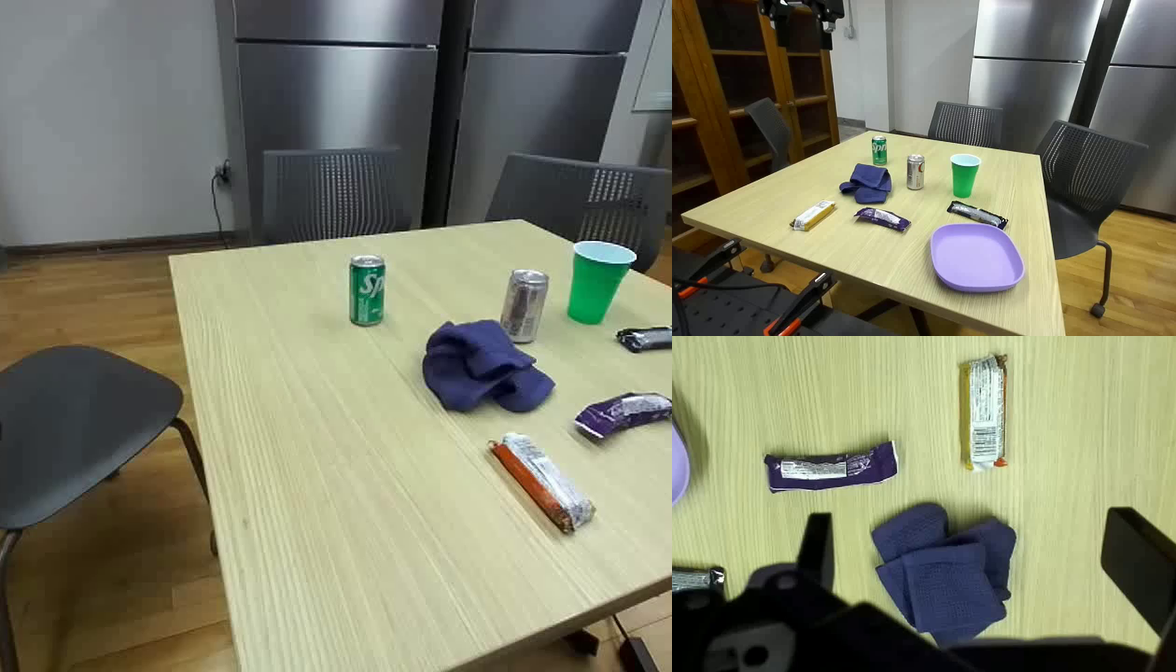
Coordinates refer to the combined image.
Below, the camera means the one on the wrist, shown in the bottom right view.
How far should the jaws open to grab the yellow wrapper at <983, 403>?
5 centimetres

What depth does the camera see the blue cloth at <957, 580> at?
54 centimetres

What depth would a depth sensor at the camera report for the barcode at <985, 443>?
54 centimetres

